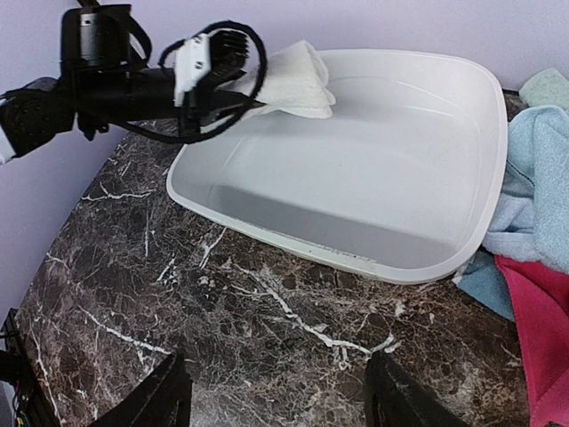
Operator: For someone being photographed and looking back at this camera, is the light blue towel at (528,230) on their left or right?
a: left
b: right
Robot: a
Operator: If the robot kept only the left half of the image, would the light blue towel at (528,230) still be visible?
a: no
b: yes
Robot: a
